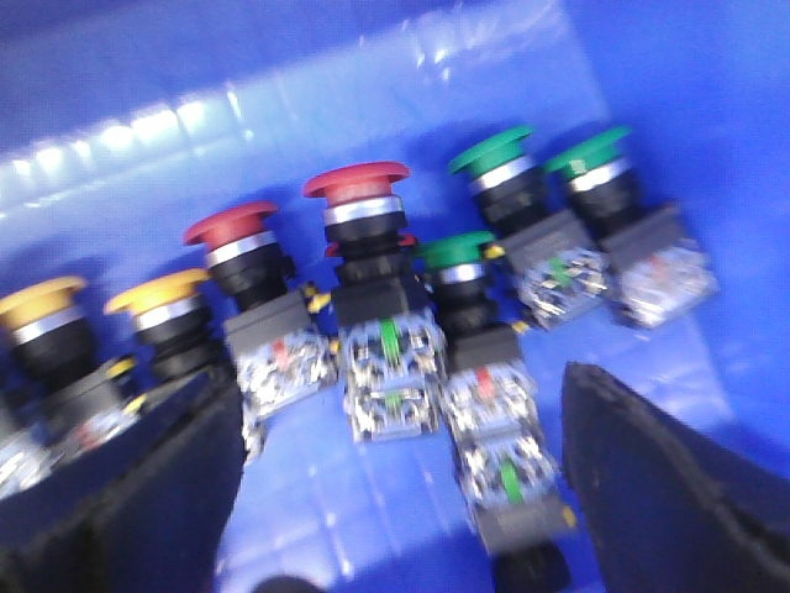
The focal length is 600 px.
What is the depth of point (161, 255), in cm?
24.7
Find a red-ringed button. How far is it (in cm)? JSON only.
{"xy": [235, 222], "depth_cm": 22.5}
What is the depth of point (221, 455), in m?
0.105
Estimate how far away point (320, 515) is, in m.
0.248
